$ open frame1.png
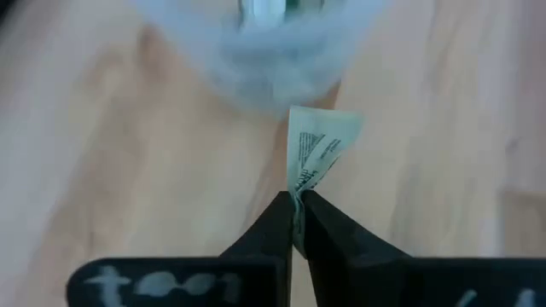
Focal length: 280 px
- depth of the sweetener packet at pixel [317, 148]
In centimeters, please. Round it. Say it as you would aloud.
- Ten centimetres.
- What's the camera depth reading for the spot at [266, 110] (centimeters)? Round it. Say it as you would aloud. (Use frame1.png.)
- Fifteen centimetres.
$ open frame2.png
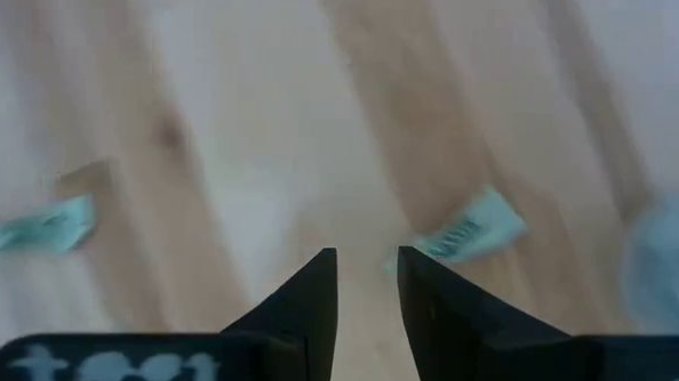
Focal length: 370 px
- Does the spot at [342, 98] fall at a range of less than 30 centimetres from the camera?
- Yes.
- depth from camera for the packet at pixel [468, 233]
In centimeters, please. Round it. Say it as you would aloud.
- Seventeen centimetres.
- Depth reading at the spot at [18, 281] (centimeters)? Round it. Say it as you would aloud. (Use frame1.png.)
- Fourteen centimetres.
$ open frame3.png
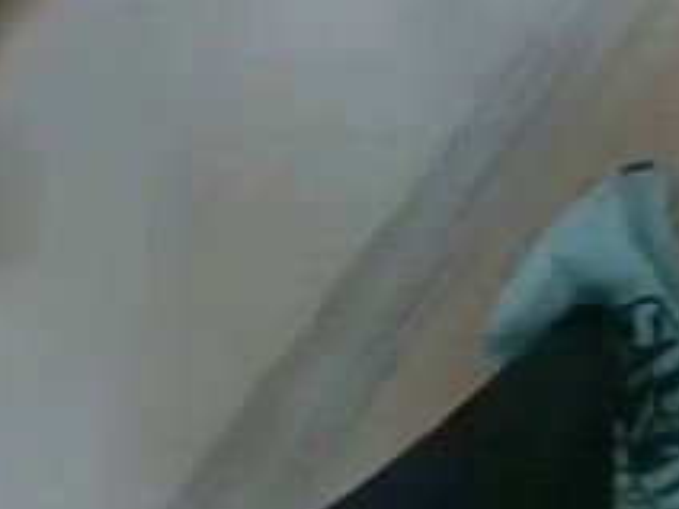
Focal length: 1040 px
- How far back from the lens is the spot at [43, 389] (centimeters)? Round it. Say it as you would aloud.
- Thirteen centimetres.
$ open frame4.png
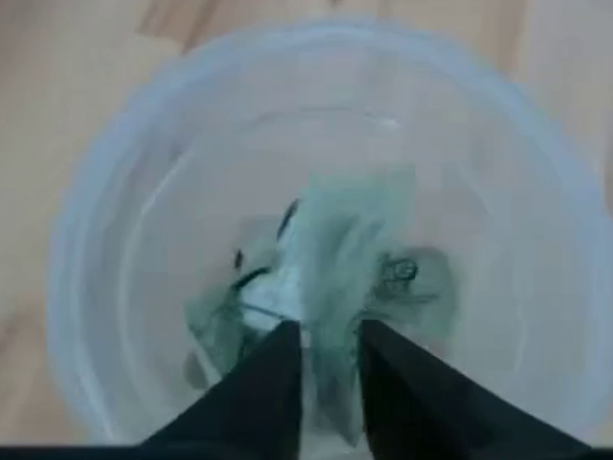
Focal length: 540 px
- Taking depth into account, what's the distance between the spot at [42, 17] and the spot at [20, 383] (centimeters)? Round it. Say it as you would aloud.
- Fifteen centimetres.
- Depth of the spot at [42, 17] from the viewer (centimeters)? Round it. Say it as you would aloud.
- Twenty-two centimetres.
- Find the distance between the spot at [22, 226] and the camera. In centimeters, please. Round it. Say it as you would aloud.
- Nineteen centimetres.
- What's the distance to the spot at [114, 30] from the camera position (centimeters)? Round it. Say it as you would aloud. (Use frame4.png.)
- Twenty-two centimetres.
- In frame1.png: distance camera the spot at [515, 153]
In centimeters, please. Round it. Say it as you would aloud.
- Fourteen centimetres.
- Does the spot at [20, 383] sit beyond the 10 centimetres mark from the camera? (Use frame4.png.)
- Yes.
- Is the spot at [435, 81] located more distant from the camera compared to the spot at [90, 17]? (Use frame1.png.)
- No.
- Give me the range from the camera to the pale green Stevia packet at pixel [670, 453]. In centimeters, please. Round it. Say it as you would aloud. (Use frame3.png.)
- Ten centimetres.
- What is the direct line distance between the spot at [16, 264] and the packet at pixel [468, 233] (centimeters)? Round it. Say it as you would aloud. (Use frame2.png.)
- Twenty-four centimetres.
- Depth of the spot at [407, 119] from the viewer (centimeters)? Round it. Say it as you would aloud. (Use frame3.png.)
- Eleven centimetres.
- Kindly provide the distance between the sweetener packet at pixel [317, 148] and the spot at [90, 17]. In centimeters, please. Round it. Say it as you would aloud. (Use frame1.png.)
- Eighteen centimetres.
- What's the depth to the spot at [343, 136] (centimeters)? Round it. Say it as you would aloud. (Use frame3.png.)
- Eleven centimetres.
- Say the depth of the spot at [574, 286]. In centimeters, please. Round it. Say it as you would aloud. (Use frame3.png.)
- Eleven centimetres.
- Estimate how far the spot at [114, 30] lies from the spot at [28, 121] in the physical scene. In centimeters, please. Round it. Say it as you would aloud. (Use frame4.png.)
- Five centimetres.
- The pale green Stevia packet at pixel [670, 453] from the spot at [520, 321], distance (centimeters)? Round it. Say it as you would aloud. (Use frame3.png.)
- Two centimetres.
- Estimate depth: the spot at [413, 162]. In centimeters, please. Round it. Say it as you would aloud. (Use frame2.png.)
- Eighteen centimetres.
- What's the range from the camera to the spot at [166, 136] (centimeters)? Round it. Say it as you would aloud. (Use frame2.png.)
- Nineteen centimetres.
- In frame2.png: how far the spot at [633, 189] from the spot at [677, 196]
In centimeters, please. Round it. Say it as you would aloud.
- Two centimetres.
